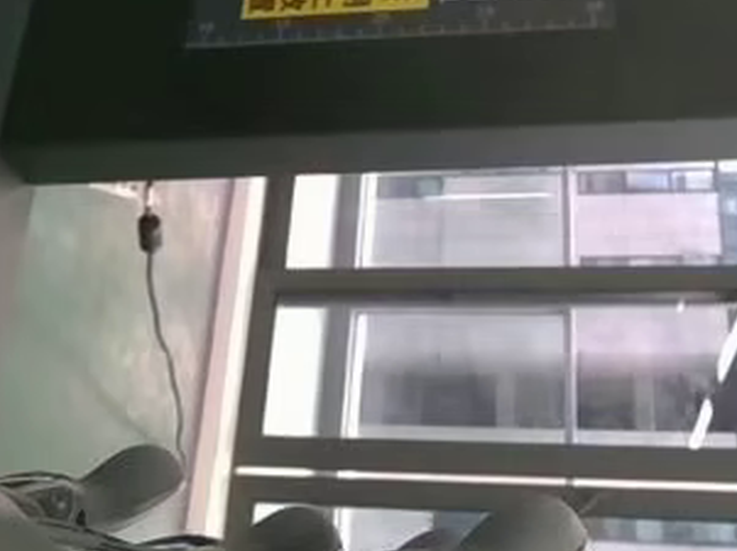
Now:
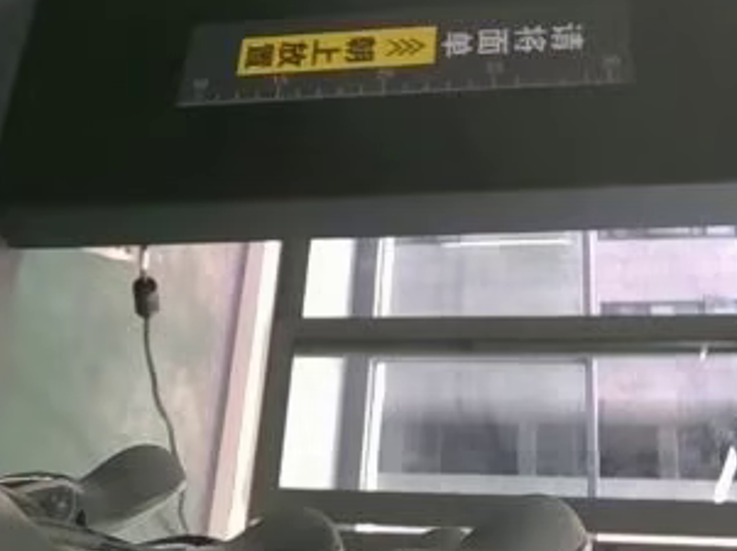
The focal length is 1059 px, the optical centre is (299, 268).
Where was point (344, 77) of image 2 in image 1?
[342, 20]
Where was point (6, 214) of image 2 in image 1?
[21, 151]
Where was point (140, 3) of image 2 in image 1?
out of view
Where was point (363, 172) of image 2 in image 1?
[361, 111]
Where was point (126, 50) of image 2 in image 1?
out of view
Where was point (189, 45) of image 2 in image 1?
out of view
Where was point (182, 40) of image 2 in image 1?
out of view
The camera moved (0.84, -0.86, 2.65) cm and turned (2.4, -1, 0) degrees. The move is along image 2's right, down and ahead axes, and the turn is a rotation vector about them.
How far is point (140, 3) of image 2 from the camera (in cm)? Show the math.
In image 1: out of view, so can't triangulate
Depth by eye: about 44.9 cm
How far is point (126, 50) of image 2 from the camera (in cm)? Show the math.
In image 1: out of view, so can't triangulate
Depth by eye: about 44.1 cm
